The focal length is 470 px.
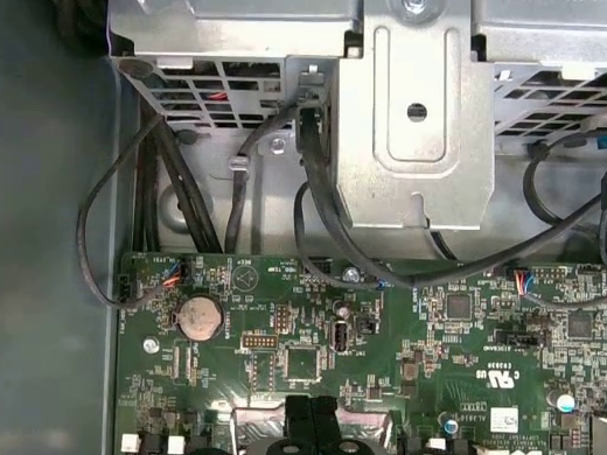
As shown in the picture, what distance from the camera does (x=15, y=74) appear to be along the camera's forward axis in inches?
5.21

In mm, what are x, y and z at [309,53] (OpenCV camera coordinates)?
(2, -55, 147)

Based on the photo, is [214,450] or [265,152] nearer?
[214,450]

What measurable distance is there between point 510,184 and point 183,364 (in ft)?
0.612

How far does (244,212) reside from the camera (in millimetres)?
237

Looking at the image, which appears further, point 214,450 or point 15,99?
point 15,99

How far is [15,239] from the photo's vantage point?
13.5 cm

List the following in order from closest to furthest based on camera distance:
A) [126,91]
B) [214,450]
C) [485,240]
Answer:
[214,450], [126,91], [485,240]

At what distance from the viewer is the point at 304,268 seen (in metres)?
0.219

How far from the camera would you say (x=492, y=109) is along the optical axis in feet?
0.478

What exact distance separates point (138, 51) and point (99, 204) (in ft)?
0.257

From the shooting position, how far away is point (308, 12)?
0.146 m

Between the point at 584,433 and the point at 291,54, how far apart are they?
0.713 feet

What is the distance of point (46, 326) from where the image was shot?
0.155 m

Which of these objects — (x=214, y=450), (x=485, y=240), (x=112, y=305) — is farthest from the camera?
(x=485, y=240)

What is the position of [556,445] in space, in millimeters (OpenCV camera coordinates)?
(118, 102, 219)

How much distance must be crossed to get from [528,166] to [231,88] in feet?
0.463

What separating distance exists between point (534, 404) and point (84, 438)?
204mm

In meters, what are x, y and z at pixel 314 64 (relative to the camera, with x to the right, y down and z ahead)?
(0.003, -0.053, 0.152)

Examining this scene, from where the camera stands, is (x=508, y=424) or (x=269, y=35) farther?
(x=508, y=424)

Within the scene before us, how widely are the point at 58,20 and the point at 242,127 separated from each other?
9.4 centimetres

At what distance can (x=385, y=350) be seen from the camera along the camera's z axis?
0.221 metres

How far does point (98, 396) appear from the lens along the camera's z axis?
0.202 metres
